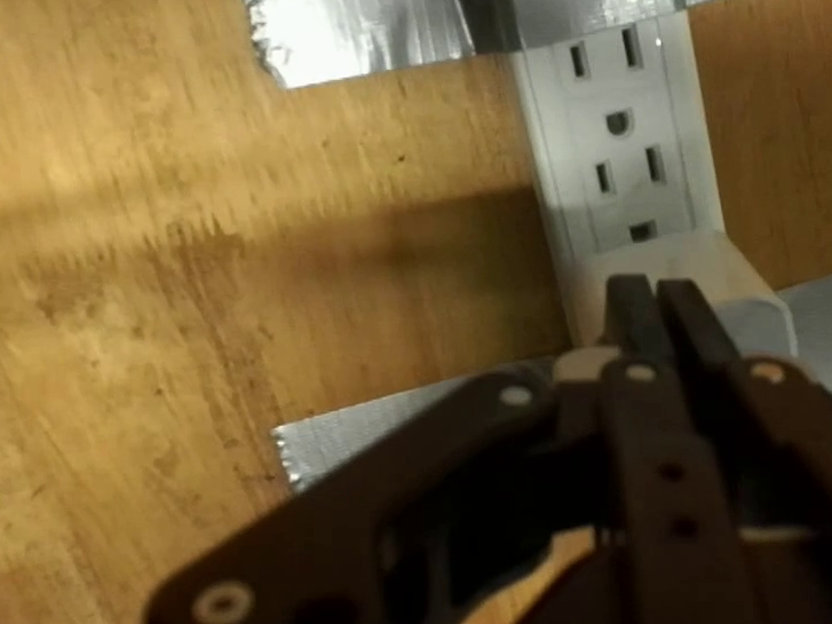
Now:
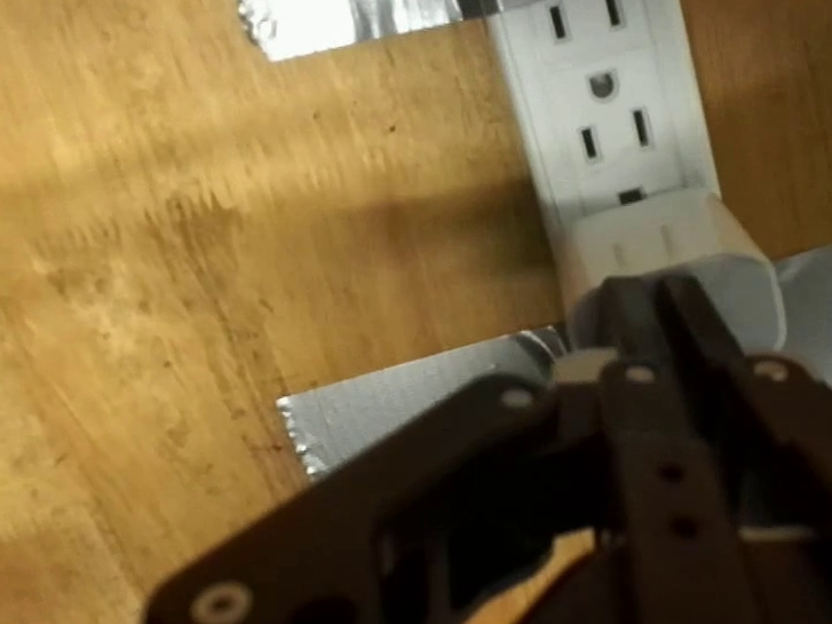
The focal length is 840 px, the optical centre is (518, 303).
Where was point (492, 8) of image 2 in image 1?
[515, 45]
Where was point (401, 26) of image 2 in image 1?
[414, 59]
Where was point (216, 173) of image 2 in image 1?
[220, 198]
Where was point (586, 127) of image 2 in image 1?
[600, 162]
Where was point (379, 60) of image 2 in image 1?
[391, 91]
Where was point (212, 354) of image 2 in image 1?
[206, 382]
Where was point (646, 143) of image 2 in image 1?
[657, 180]
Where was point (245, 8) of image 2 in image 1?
[259, 35]
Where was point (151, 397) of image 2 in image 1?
[140, 426]
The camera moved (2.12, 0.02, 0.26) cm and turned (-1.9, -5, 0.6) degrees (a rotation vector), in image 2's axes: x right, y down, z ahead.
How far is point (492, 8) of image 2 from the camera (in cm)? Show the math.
Same point in image 1: (515, 45)
Lens distortion: small
Corrected for the turn = (515, 45) rotated by (1.9, 5, -0.6) degrees = (586, 13)
Shift in x = 586 - 492 = 94 px
Pixels from centre = 586 - 518 = 68 px
Depth = (focal length · move right - pixels from centre · move ahead) / shift = (840 · 2.12 - 68 · 0.26) / 94 = (1780.8 - 17.68) / 94 = 1763.12 / 94 = 18.8 cm
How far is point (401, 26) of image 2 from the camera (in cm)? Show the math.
Same point in image 1: (414, 59)
Lens distortion: small
Corrected for the turn = (414, 59) rotated by (1.9, 5, -0.6) degrees = (484, 31)
Shift in x = 484 - 401 = 83 px
Pixels from centre = 484 - 518 = -34 px
Depth = (focal length · move right - pixels from centre · move ahead) / shift = (840 · 2.12 - (-34) · 0.26) / 83 = (1780.8 - (-8.84)) / 83 = 1789.64 / 83 = 21.6 cm
